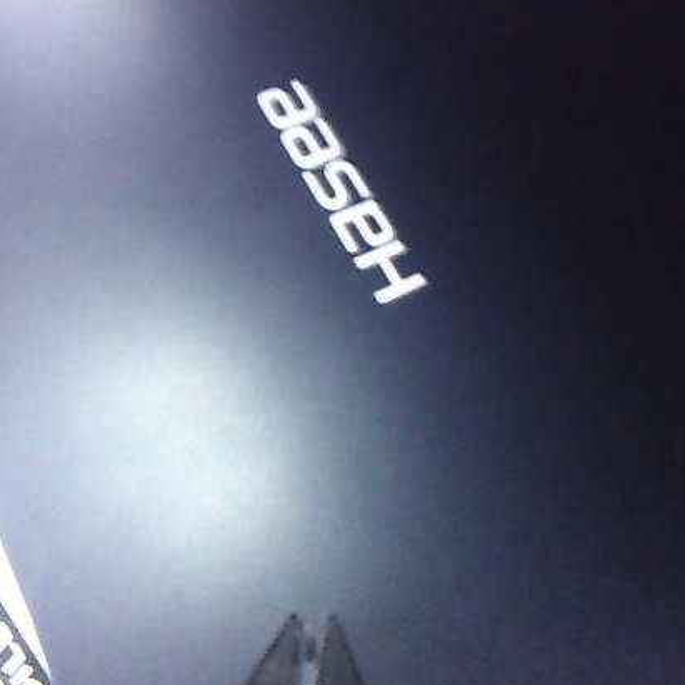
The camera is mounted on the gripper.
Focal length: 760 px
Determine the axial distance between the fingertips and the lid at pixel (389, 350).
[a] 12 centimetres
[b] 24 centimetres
[a] 12 centimetres
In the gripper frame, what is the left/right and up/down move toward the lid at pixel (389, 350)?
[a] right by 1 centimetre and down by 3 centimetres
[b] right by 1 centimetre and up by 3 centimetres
[a] right by 1 centimetre and down by 3 centimetres
